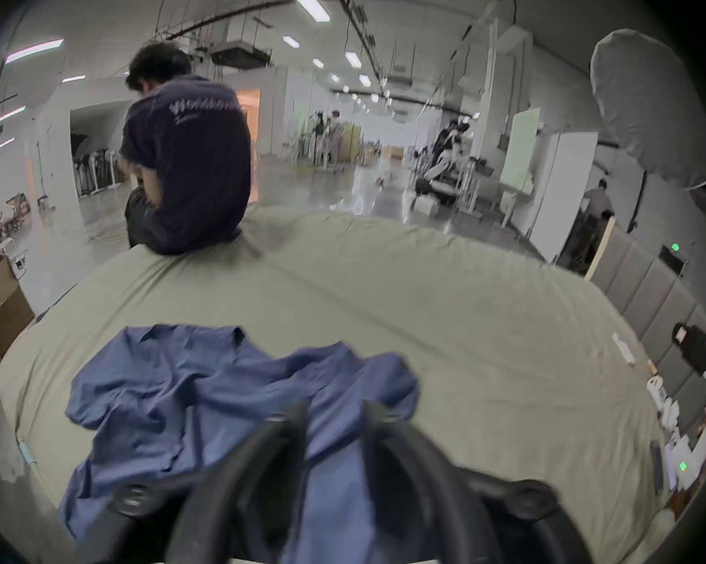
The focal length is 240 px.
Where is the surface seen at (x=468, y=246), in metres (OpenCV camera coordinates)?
(0.419, -0.134, 0.808)

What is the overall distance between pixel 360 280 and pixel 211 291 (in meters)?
0.31

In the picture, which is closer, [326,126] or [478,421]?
[478,421]

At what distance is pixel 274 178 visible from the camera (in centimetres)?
374.8

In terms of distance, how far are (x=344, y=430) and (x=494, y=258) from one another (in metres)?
0.78

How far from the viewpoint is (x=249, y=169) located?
0.62 meters

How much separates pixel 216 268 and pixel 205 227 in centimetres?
16.6

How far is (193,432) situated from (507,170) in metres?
4.58

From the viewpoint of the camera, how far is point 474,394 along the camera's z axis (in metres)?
0.30

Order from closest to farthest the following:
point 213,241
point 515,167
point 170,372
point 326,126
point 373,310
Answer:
point 170,372 → point 373,310 → point 213,241 → point 515,167 → point 326,126

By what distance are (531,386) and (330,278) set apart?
44.9 cm

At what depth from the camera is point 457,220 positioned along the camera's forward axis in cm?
293.2

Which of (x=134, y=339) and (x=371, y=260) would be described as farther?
(x=371, y=260)

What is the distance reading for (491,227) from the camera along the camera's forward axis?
309.0 centimetres

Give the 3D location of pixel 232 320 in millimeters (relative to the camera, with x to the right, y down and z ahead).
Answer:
(-202, 63, 367)

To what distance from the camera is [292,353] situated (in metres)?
0.31

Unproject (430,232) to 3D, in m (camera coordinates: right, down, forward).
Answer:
(0.288, -0.184, 0.851)

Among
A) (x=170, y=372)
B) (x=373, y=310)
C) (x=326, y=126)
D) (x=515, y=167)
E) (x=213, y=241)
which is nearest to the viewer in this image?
(x=170, y=372)

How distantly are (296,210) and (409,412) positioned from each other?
77.4 centimetres

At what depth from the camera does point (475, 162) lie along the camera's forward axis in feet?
10.90

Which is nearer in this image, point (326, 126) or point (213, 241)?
point (213, 241)

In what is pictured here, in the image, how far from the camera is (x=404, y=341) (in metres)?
0.38

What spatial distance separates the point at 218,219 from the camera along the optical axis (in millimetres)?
588
